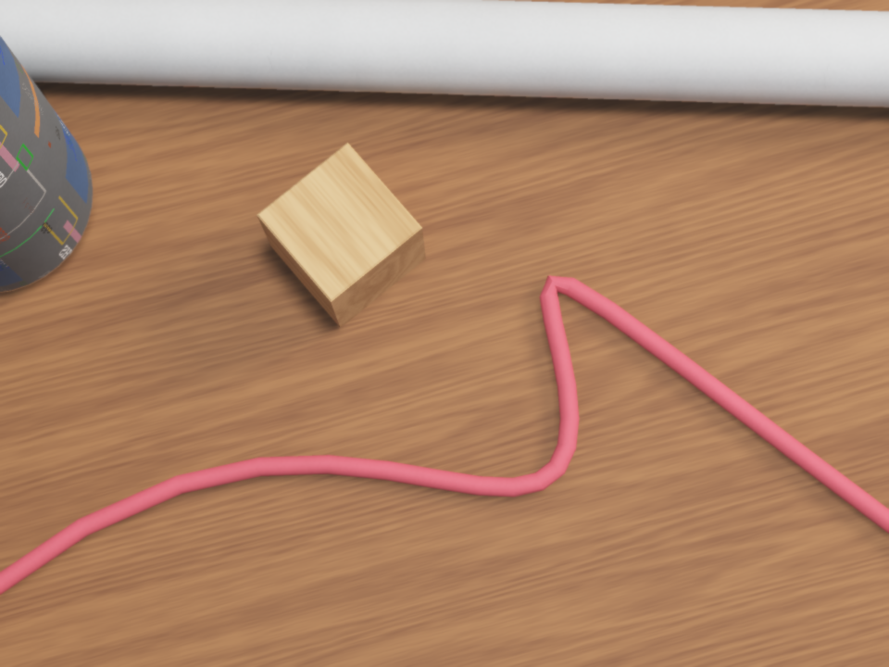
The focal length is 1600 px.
**Guess how far the point at (x=28, y=182) is from the lens.
A: 37.8 cm B: 25.1 cm C: 16.6 cm D: 11.0 cm**
A

**Distance of the block at (x=344, y=234) from the lens?
A: 40.0 cm B: 60.6 cm C: 91.9 cm D: 26.4 cm**
A

**How far off is the point at (x=338, y=260) from whoever took this picture?
A: 73.8 cm B: 39.8 cm C: 21.5 cm**
B

